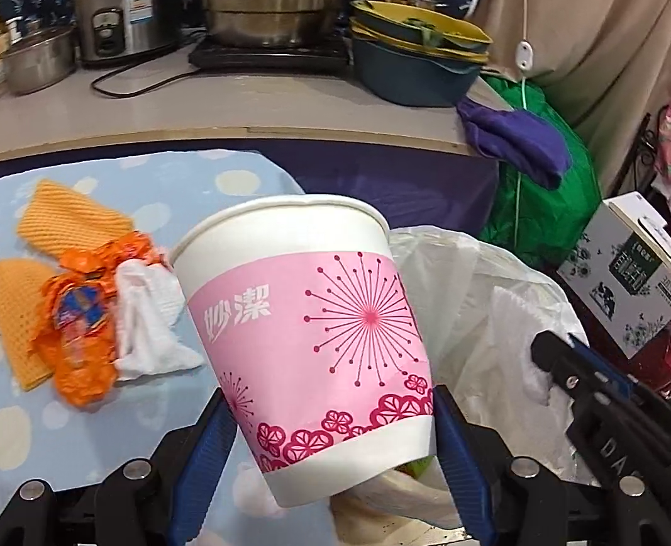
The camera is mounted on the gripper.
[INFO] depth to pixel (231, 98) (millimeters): 524
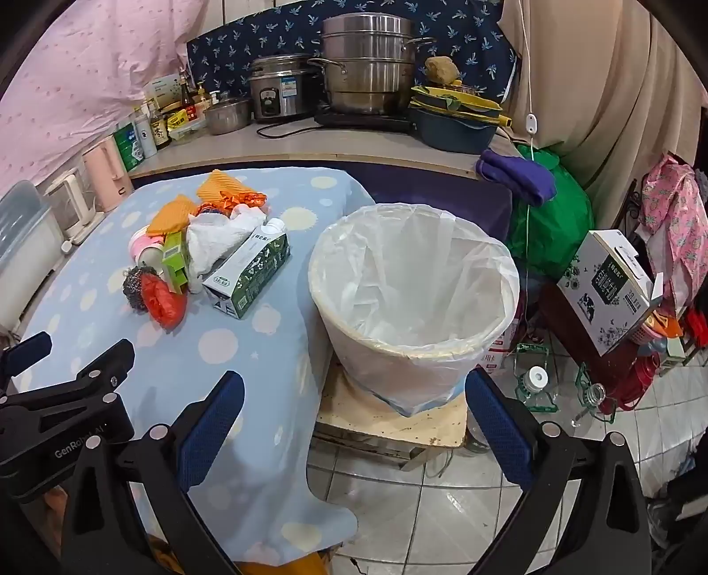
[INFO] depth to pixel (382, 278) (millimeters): 464
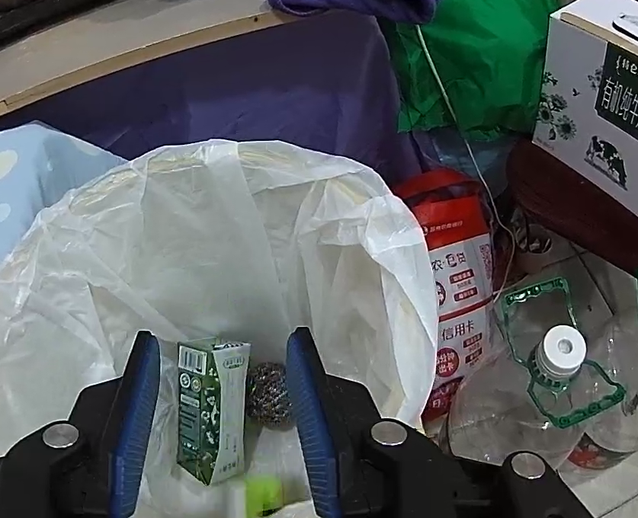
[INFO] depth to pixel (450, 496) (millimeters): 69
